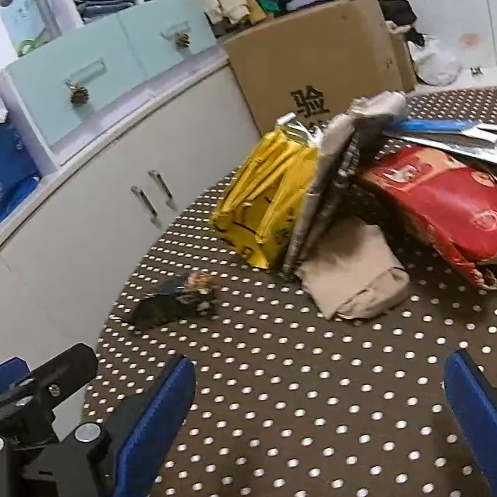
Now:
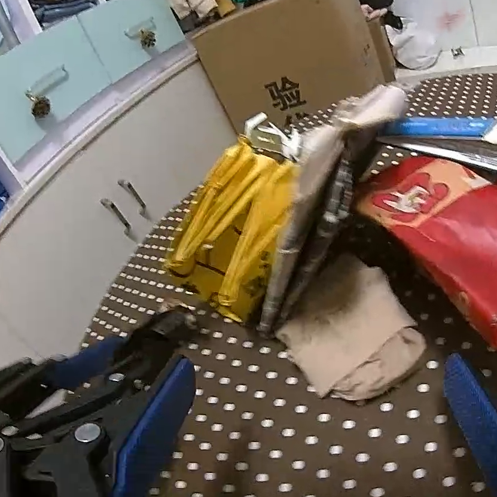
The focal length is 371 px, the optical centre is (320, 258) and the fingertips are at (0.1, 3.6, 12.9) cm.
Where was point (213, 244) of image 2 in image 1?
[251, 203]
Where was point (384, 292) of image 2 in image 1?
[380, 241]
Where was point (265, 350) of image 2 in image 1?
[285, 289]
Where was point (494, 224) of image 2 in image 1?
[464, 192]
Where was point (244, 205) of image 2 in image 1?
[276, 178]
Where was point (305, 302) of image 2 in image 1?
[319, 248]
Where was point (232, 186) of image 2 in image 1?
[269, 162]
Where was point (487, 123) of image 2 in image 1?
[468, 122]
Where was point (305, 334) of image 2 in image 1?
[317, 270]
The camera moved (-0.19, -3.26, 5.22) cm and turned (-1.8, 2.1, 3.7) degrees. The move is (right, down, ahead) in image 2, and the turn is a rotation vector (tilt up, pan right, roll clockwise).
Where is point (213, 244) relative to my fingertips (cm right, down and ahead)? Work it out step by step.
Same point in image 1: (251, 203)
Lens distortion: small
With the camera's turn undone = (251, 203) rotated by (1.8, -2.1, -3.7) degrees = (233, 196)
Disparity in y = 196 − 244 = -48 px
Pixels from centre = 196 − 258 = -62 px
Depth = (focal length × move down − pixels from centre × move ahead) ÷ disparity = (371 × (-3.26) − (-62) × 5.22) ÷ (-48) = (-1209.46 − (-323.64)) ÷ (-48) = -885.82 ÷ (-48) = 18.5 cm
Right of the camera ≈ -5.5 cm
Down from the camera ≈ -0.7 cm
Offset = (right, down, depth) − fingertips = (-5.5, -0.7, 18.5) − (0.1, 3.6, 12.9) = (-5.6, -4.3, 5.6) cm
Between the fingers? no
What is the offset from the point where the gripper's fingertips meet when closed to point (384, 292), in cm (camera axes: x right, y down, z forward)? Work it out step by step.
Same point in image 1: (380, 241)
Lens distortion: small
With the camera's turn undone = (380, 241) rotated by (1.8, -2.1, -3.7) degrees = (365, 226)
Disparity in y = 226 − 292 = -66 px
Pixels from centre = 226 − 258 = -32 px
Depth = (focal length × move down − pixels from centre × move ahead) ÷ disparity = (371 × (-3.26) − (-32) × 5.22) ÷ (-66) = (-1209.46 − (-167.04)) ÷ (-66) = -1042.42 ÷ (-66) = 15.8 cm
Right of the camera = (x − centre x) × depth ÷ focal length = (384 − 320) × 15.8 ÷ 371 = 2.7 cm
Down from the camera = (y − centre y) × depth ÷ focal length = (292 − 258) × 15.8 ÷ 371 = 1.4 cm
Offset = (right, down, depth) − fingertips = (2.7, 1.4, 15.8) − (0.1, 3.6, 12.9) = (2.6, -2.2, 2.9) cm
Between the fingers? no
